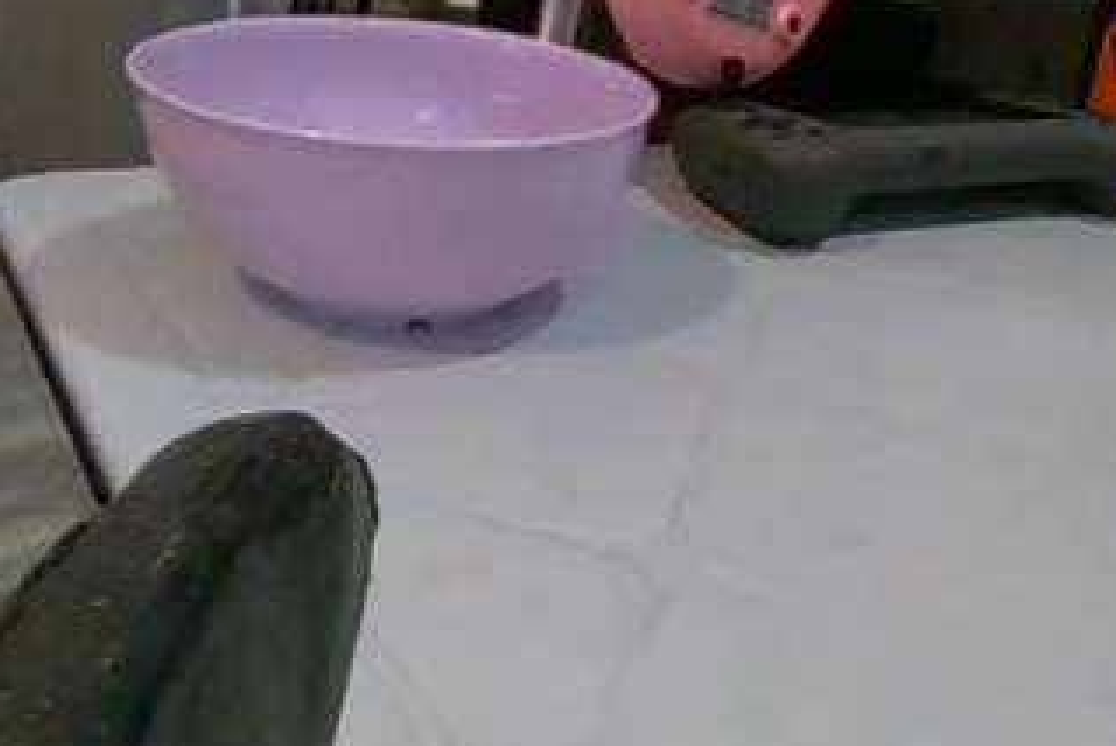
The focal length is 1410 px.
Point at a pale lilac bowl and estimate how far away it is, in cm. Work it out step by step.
Pixel: (386, 166)
Edge pixels: (162, 169), (627, 169)
Apparent span = 627 - 162 = 465 px
Physical span ≈ 12.4 cm
Distance = focal length · physical span / apparent span = 1410 · 12.4 / 465 = 37.6 cm
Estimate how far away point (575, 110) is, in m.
0.45
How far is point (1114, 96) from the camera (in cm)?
65.3
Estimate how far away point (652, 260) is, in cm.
48.2
